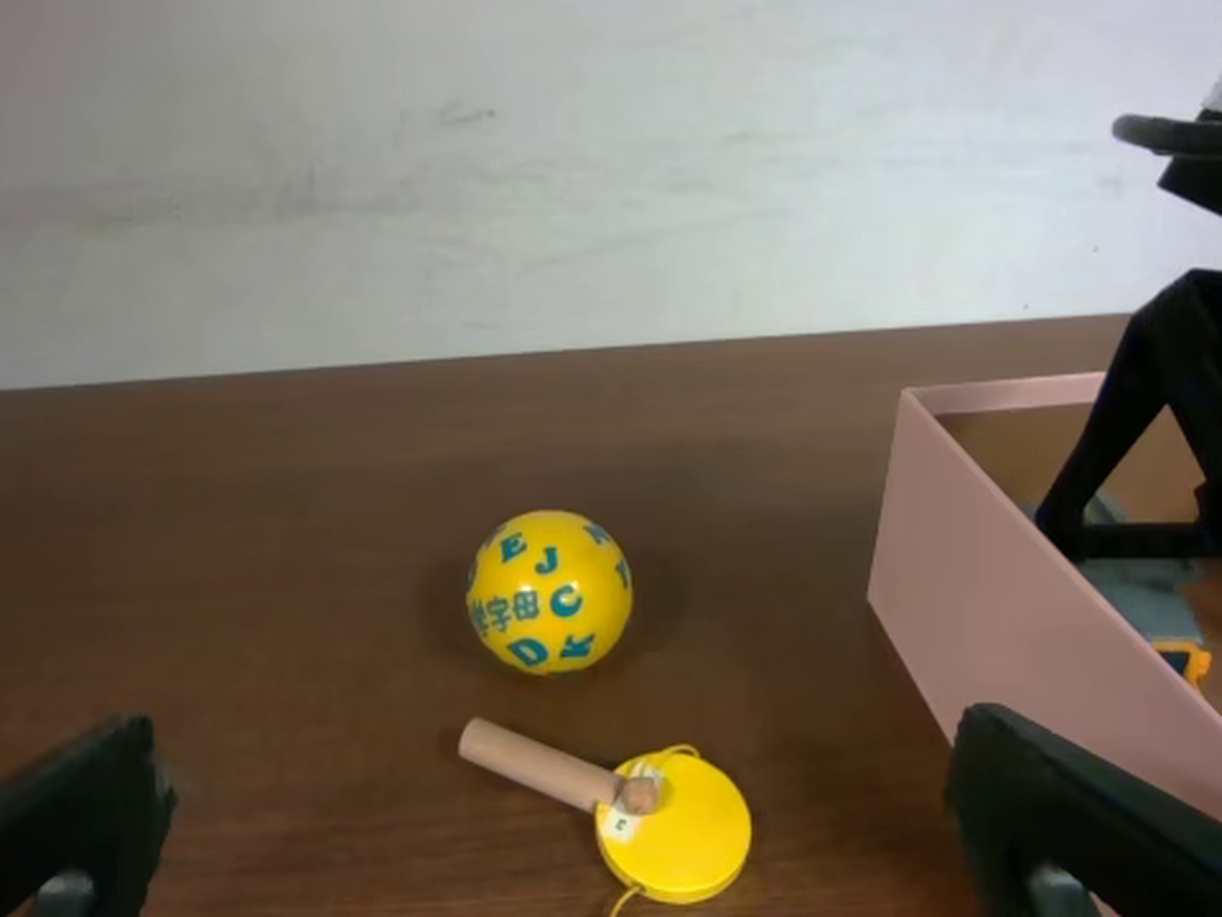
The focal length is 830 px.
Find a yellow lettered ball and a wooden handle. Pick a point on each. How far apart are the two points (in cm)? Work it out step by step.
Yellow lettered ball: pixel (548, 576), depth ≈ 32.1 cm
Wooden handle: pixel (497, 750), depth ≈ 28.7 cm
Difference in the image plane ≈ 5.8 cm
Depth difference = 32.1 - 28.7 = 3.4 cm
Distance = √(difference in the image plane² + depth difference²) = √(5.8² + 3.4²) = 6.7 cm
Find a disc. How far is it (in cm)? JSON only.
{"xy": [678, 849], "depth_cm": 25.6}
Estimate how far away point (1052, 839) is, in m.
0.077
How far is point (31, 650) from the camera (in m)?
0.367
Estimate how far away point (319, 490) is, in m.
0.468
